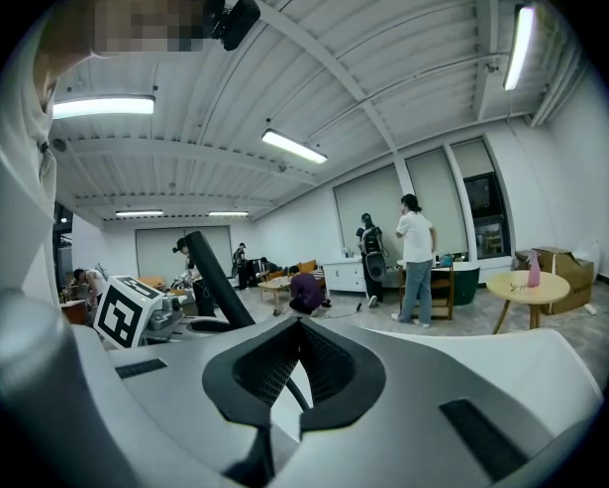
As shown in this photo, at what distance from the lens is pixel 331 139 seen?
86.81 inches

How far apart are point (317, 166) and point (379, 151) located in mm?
1317

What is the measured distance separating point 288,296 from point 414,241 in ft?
9.827

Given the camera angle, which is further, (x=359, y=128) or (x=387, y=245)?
(x=387, y=245)

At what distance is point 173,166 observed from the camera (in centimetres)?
191.3

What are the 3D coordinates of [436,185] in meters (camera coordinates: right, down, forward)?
(2.402, -1.052, 2.103)

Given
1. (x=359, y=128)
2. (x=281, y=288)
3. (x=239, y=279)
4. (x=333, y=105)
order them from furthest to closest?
1. (x=239, y=279)
2. (x=281, y=288)
3. (x=359, y=128)
4. (x=333, y=105)

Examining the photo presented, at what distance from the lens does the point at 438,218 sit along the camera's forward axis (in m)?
2.151

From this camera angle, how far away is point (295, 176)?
2.976m

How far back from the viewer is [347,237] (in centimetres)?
343.3

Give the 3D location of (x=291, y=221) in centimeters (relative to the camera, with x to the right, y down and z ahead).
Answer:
(-39.0, -67.4, 446.7)

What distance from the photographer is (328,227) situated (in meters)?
3.663

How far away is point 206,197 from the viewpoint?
330.1 centimetres

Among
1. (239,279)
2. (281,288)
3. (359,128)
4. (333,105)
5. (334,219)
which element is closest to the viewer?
(333,105)

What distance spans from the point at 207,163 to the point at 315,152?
1.888 m

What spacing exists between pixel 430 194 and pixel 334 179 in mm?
2122

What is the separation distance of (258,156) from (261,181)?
93.4cm

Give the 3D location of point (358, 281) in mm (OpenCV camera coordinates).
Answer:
(1036, 709, 2711)

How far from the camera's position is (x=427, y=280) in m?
1.388

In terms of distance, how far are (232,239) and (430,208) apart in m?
5.555

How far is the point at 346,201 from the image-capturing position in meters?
3.409

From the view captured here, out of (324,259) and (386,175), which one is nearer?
(386,175)

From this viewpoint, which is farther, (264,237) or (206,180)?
(264,237)
